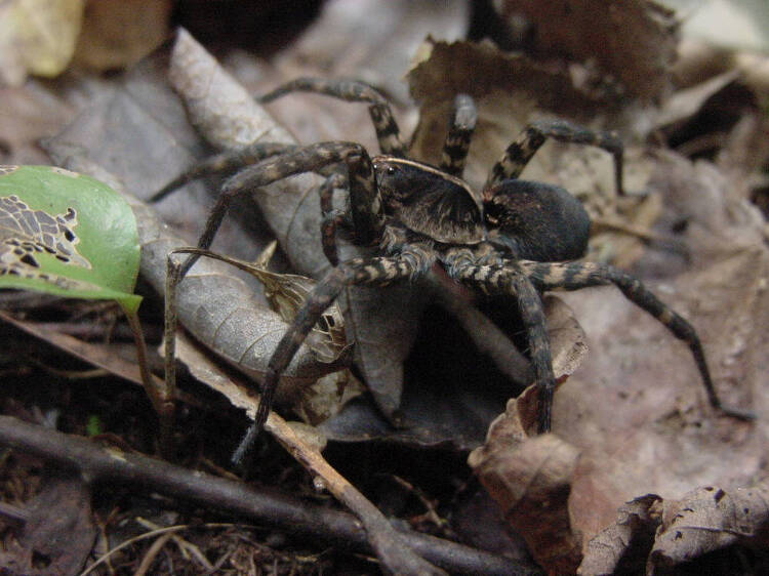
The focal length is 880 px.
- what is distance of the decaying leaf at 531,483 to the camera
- 0.075 m, roughly.
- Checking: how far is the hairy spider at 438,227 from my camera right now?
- Roughly 0.102 m.
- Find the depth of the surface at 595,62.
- Maybe 0.123 m.
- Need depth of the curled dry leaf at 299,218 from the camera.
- Around 0.098 m.
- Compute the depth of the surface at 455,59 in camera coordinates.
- I'd say 0.109 m.
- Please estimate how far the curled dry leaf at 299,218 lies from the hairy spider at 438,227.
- About 0.016 m apart.
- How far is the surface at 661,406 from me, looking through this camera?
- Somewhere near 0.096 m.
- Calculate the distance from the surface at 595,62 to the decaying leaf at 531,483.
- Straight line: 0.071 m.
